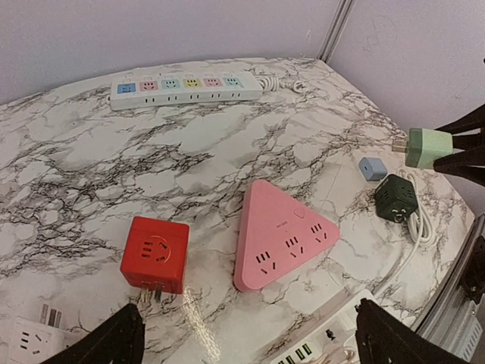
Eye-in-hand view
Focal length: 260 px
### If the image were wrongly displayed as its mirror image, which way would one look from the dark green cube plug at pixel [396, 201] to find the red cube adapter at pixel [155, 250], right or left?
Right

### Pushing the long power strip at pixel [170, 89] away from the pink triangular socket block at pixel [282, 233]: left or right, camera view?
Left

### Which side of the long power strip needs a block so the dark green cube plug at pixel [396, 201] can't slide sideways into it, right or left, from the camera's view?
Right

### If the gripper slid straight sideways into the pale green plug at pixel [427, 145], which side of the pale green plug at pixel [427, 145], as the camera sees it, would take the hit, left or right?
Left

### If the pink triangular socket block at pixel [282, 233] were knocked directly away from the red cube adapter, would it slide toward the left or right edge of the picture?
Right

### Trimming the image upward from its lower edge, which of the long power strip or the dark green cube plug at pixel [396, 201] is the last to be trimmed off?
The long power strip

